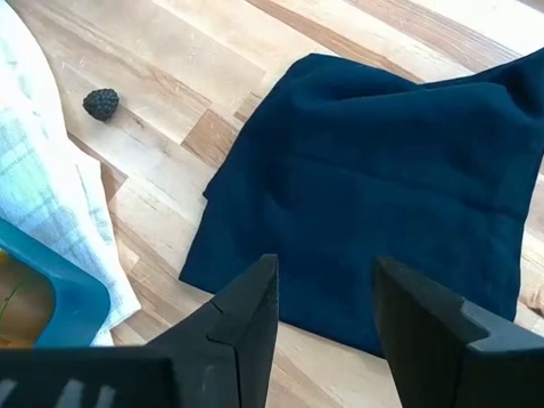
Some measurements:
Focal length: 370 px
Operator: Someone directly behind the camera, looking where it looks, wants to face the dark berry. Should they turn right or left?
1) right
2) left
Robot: 2
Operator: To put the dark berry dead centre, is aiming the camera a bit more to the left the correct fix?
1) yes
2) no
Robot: 1
